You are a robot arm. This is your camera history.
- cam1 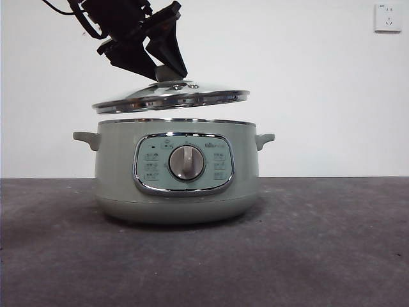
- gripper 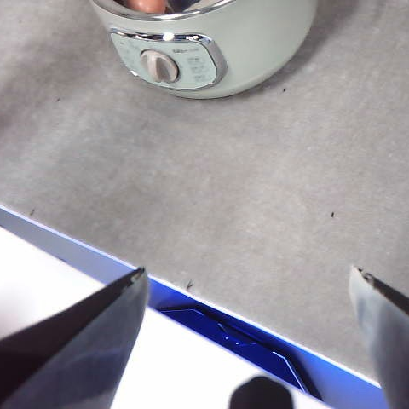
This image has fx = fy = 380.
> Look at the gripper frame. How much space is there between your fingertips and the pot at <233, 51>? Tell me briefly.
roughly 300mm
